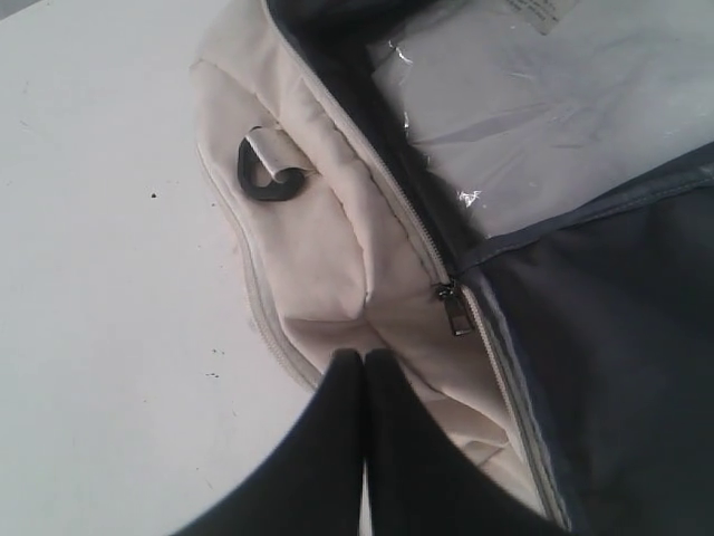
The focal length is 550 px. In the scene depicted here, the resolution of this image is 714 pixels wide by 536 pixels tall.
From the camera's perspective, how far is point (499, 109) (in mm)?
322

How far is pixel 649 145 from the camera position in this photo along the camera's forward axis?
284 mm

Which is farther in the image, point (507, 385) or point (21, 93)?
point (21, 93)

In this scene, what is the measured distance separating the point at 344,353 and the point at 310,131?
6.87 inches

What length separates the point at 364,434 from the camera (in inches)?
3.58

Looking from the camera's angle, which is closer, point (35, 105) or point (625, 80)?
point (625, 80)

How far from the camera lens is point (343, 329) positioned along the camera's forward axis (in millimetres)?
244

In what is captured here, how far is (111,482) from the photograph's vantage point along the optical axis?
1.198ft

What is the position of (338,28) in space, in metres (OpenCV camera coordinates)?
(-0.011, -0.143, 0.367)

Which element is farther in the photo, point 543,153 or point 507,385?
point 543,153

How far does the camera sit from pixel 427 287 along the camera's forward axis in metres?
0.251

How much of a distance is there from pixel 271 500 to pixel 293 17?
0.313 meters

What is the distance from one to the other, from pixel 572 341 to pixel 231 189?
0.604ft

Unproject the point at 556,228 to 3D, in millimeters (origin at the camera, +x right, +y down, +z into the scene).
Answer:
(100, -7, 274)

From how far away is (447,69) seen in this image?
33.9 cm

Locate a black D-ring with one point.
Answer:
(271, 174)

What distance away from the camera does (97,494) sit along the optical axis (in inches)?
14.33

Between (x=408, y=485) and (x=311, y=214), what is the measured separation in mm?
196
